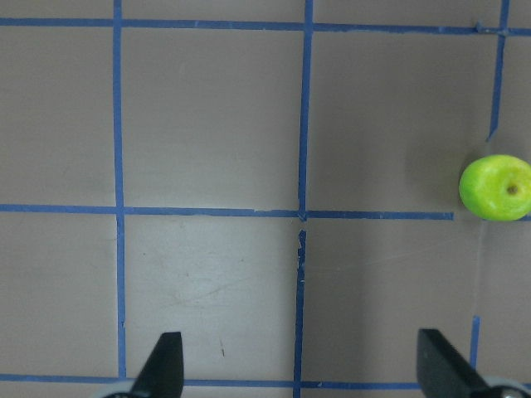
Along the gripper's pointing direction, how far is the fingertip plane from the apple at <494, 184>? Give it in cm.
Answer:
29.0cm along the approach axis.
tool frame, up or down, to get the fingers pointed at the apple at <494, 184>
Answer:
Move the gripper up.
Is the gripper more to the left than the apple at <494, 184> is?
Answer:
yes
